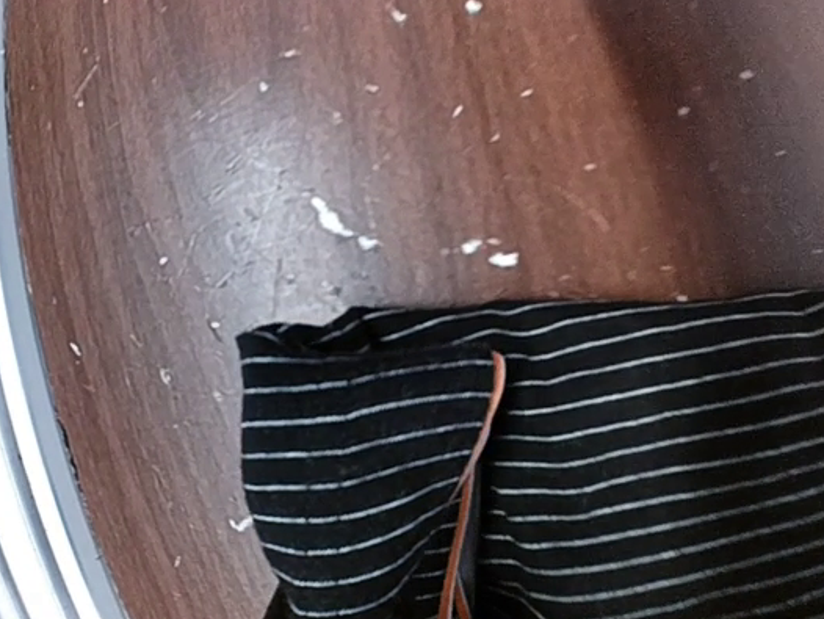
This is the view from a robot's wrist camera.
Operator question: is the striped fabric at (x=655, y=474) to the gripper's left in this view?
A. Yes
B. No
B. No

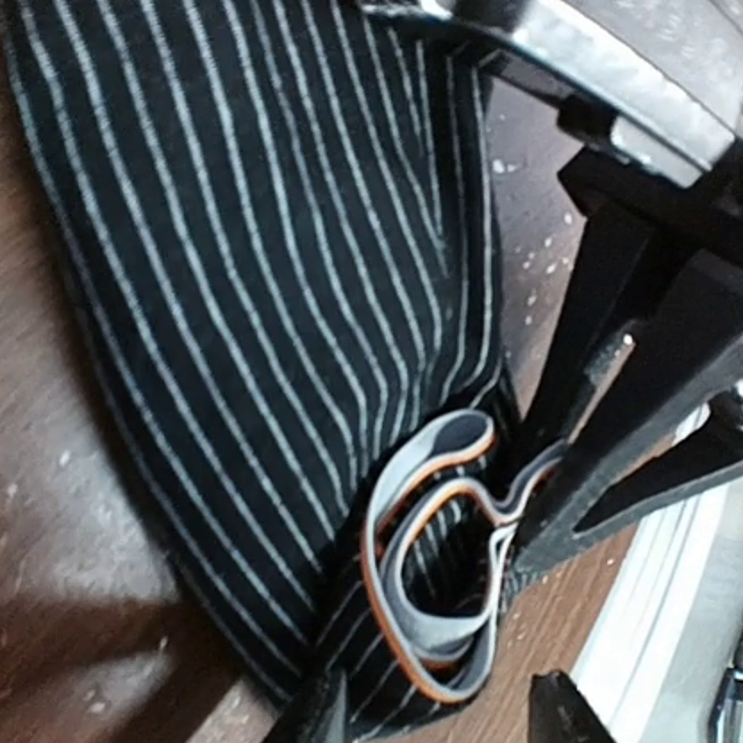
Operator question: is the striped fabric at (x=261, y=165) to the gripper's left in this view?
A. No
B. Yes
B. Yes

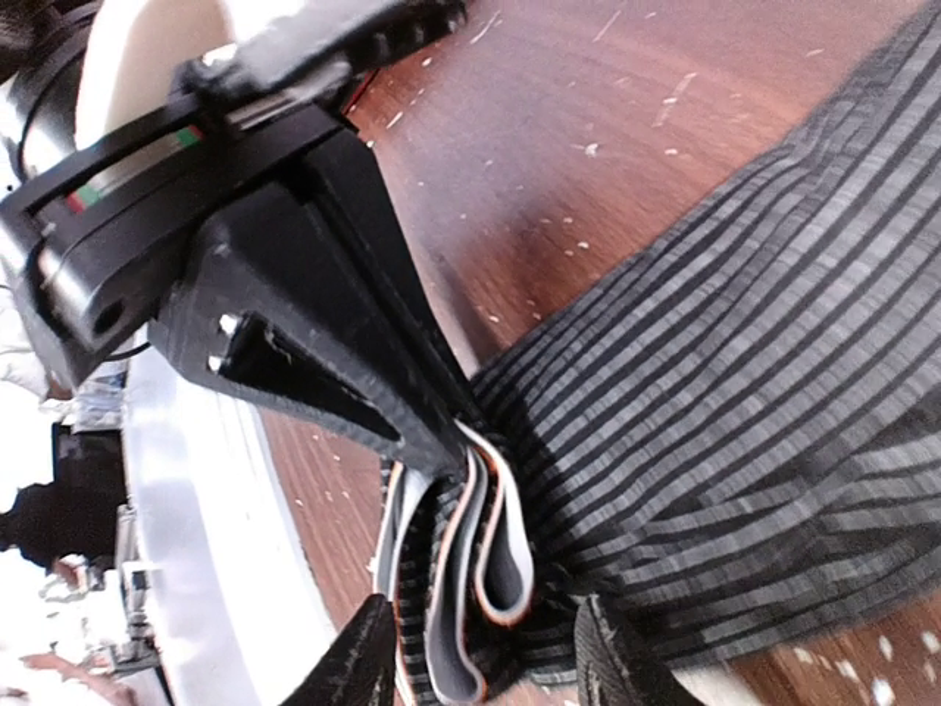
Operator question: is the striped fabric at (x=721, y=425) to the gripper's left in this view?
A. Yes
B. No
B. No

